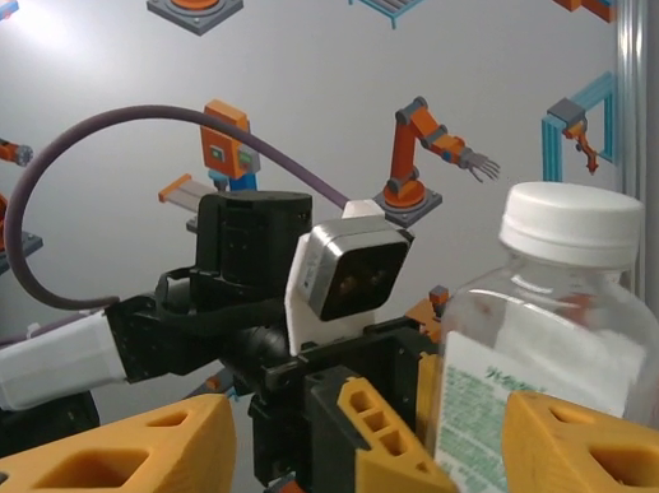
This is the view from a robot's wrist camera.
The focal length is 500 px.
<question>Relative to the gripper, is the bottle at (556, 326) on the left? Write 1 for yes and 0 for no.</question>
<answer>0</answer>
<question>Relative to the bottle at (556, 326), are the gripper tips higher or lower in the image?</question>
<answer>Lower.</answer>
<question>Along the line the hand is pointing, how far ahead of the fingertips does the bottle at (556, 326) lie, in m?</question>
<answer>0.050 m.</answer>
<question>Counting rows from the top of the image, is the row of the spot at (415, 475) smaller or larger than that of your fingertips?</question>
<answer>Larger.</answer>
